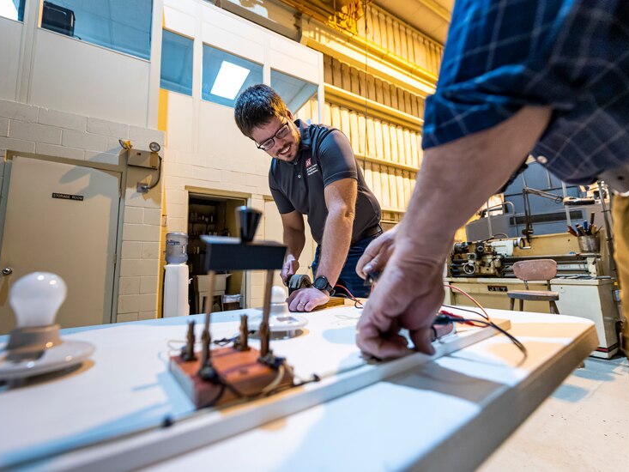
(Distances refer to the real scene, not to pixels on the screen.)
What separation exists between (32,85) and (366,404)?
3058 millimetres

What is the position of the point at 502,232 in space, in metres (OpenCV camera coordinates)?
(2.58, -0.04, 4.04)

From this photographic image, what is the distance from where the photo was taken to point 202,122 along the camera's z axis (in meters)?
2.90

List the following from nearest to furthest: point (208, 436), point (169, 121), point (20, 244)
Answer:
point (208, 436) < point (20, 244) < point (169, 121)

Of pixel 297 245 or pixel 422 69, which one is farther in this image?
pixel 422 69

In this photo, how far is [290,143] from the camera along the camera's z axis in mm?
1292

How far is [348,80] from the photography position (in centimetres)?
444

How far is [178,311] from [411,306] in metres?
1.14

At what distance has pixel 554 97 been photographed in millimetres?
335

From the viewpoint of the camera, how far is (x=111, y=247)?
87.6 inches

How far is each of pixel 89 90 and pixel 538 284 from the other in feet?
14.3

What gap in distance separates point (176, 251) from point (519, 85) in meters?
1.61

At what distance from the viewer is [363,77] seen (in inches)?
183

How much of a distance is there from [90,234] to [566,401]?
11.5 feet

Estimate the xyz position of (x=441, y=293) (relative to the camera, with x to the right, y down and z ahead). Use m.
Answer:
(0.20, 0.09, 0.46)

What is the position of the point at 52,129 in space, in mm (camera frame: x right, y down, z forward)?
(-1957, -797, 2081)

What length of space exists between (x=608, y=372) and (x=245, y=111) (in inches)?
126

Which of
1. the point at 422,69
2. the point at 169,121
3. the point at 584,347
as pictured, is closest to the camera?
the point at 584,347

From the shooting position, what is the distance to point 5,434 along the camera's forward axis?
239mm

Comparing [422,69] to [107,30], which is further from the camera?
[422,69]

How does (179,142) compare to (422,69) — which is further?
(422,69)

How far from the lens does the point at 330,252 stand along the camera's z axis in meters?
1.12

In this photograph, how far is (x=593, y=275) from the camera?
2.61 metres
